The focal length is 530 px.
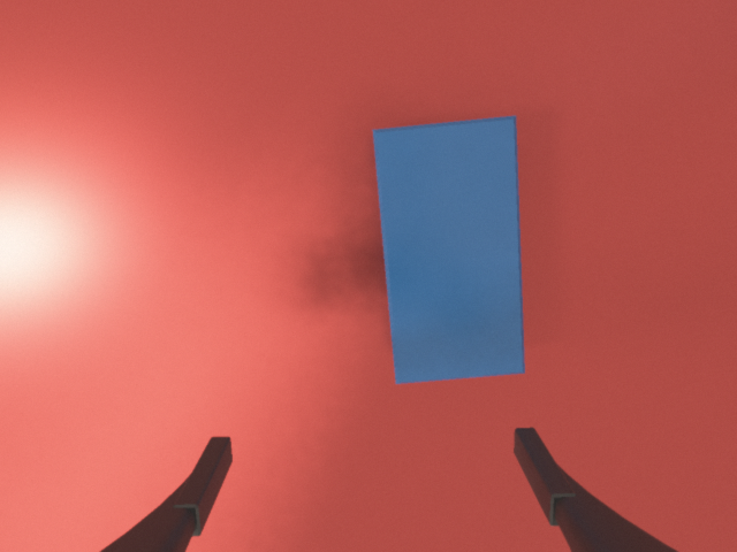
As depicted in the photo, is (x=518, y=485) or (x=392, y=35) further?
(x=518, y=485)

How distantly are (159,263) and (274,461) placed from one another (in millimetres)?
100

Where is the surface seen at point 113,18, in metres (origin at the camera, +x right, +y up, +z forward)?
(-0.095, 0.096, 0.199)

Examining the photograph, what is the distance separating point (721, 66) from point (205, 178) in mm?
201

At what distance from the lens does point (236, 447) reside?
23.6 cm

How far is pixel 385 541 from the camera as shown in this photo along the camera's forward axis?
9.67 inches

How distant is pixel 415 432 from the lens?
0.766ft

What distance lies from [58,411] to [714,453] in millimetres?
288

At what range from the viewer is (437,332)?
19.5cm

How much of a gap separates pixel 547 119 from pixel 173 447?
8.22 inches

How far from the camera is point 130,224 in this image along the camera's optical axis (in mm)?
215

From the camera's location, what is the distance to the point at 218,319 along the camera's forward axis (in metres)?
0.223

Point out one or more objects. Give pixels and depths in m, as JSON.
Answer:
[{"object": "block", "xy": [451, 248], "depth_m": 0.189}]

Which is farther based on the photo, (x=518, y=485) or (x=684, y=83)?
(x=518, y=485)

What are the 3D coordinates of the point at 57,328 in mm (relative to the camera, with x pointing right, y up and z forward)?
(-131, -22, 225)

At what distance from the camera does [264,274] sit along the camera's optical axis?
21.9cm

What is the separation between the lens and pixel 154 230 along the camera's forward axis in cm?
21.6
